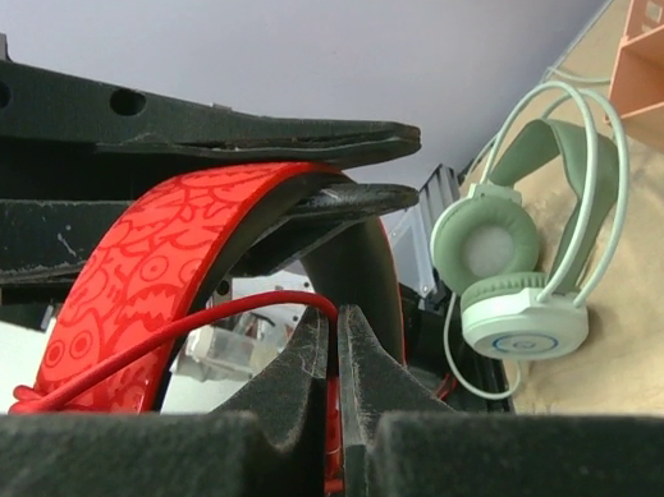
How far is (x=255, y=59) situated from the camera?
688 millimetres

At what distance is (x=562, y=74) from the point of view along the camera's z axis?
59.2 centimetres

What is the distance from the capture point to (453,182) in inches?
30.83

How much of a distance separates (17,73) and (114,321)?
0.273 feet

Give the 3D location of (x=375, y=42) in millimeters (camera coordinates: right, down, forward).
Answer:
(53, -248, 670)

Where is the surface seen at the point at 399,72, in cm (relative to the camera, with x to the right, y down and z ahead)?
(8.5, -22.1, 69.6)

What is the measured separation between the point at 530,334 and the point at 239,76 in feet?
1.572

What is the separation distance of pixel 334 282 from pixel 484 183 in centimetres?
35.6

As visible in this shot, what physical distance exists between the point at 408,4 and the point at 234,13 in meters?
0.202

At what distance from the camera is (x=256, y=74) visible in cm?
70.1

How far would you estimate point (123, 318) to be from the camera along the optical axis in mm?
109

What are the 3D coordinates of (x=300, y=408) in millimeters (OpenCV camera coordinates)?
(-5, 23, 79)

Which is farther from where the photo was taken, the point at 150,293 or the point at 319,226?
the point at 319,226

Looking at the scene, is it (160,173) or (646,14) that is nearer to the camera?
(160,173)

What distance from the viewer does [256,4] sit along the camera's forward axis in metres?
0.642

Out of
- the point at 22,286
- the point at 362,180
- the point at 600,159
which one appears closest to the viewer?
the point at 22,286

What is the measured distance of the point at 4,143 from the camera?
150 mm

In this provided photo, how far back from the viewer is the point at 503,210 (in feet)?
1.684

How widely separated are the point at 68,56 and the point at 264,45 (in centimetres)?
24.3

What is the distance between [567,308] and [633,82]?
0.563 feet

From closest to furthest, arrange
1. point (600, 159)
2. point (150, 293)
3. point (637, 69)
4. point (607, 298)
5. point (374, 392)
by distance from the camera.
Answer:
point (374, 392)
point (150, 293)
point (600, 159)
point (637, 69)
point (607, 298)

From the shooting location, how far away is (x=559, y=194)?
0.546m
